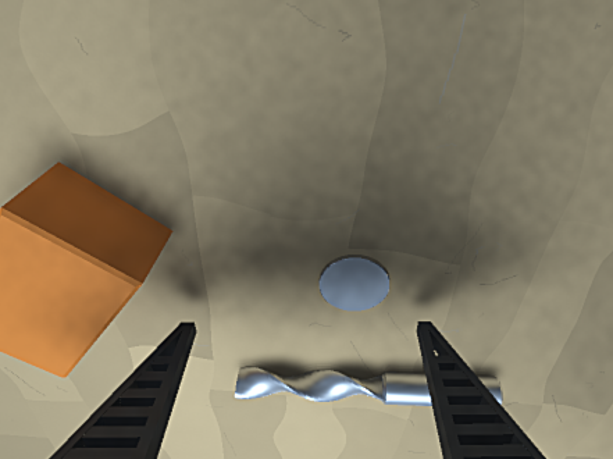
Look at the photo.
### Which sits nearest the claw tips: the block or the drill bit? Tell me briefly.
It would be the drill bit.

### Which sits nearest the claw tips: pixel 228,27 or the coin? Tell me briefly.
It would be the coin.

### how far r the fingers from pixel 102,164
Measure in m. Tell me briefly.
approx 0.069 meters

